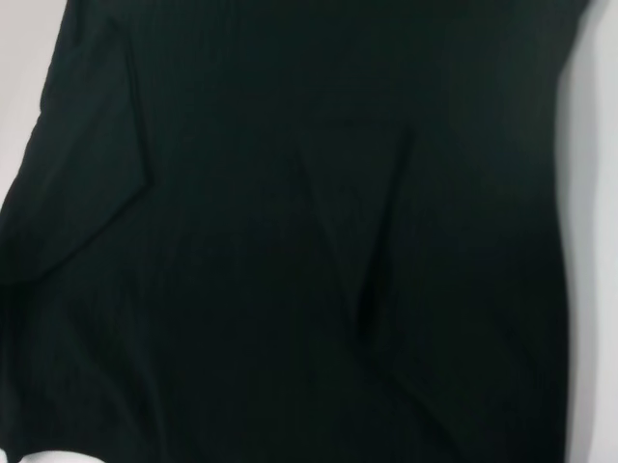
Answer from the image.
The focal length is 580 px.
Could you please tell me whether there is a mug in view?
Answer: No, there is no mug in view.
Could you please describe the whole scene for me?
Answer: A very dark, nearly black piece of fabric, which looks like a garment such as a shirt, fills most of the view. It has a few soft folds and what looks like a sleeve at the upper left. Pale, whitish areas show around its edges.
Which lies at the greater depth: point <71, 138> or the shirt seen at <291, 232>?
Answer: point <71, 138>
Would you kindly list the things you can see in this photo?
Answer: I can see a dark, nearly black garment and a pale surface behind it.
